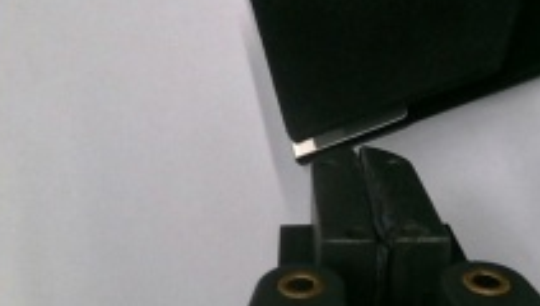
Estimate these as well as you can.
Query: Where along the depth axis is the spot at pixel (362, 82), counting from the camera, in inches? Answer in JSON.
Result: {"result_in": 5.5}
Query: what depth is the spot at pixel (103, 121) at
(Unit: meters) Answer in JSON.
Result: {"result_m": 0.165}
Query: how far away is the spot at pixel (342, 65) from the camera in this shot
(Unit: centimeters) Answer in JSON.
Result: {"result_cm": 14.3}
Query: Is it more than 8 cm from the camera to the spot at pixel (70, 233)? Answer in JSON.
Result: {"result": true}
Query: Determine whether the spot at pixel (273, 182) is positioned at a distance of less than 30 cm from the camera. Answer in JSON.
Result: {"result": true}
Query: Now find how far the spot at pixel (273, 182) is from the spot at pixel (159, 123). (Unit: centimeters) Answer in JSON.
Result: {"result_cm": 4.0}
